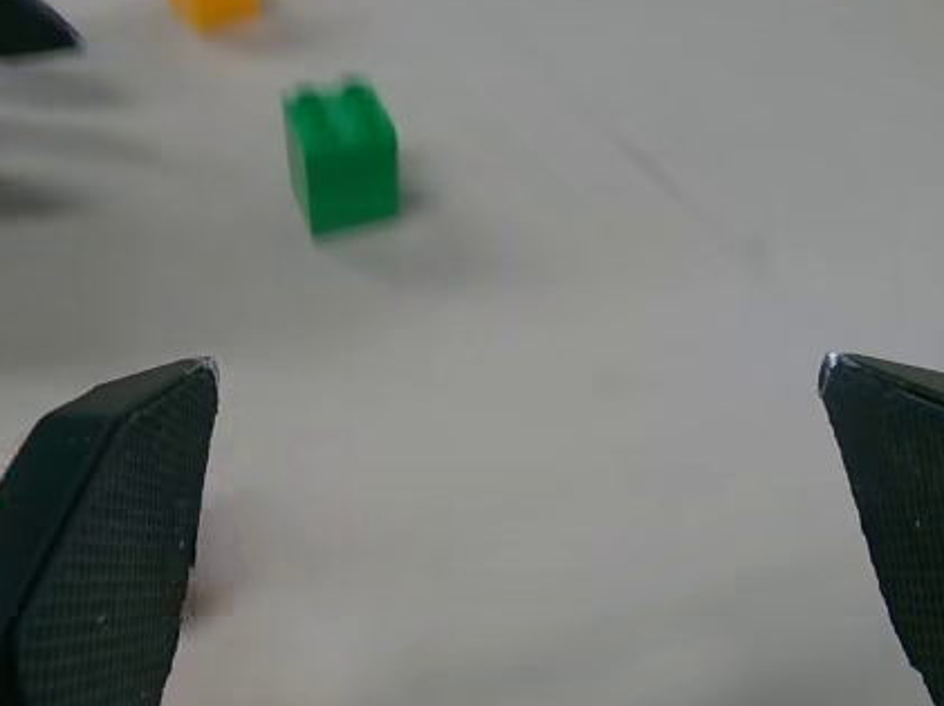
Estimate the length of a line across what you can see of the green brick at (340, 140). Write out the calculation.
Real size ~ 4.3 cm
Edge pixels: (331, 89), (355, 224)
Size in pixels = sqrt((355 - 331)**2 + (224 - 89)**2) = 137 px
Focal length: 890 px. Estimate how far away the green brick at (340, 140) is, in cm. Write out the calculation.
Distance = focal length * real size / size in pixels = 890 * 4.3 / 137 = 27.9 cm
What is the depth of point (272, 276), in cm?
27.1
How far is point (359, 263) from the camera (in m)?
0.277
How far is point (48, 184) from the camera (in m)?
0.293
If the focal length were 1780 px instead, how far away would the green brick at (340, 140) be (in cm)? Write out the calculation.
Distance = focal length * real size / size in pixels = 1780 * 4.3 / 137 = 55.9 cm
